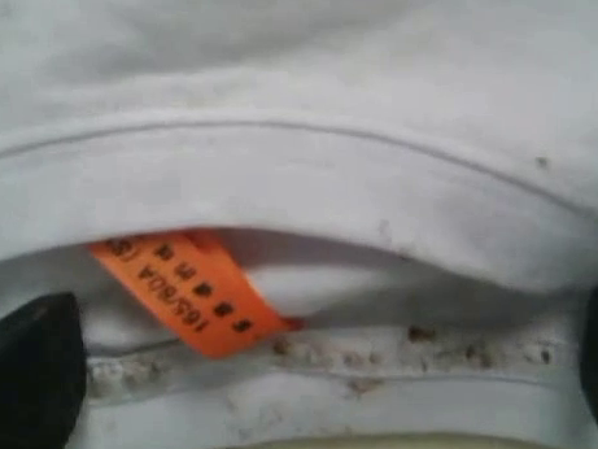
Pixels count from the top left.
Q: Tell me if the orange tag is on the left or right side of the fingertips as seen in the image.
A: left
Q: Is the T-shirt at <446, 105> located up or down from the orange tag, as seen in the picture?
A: up
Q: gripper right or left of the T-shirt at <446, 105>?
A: left
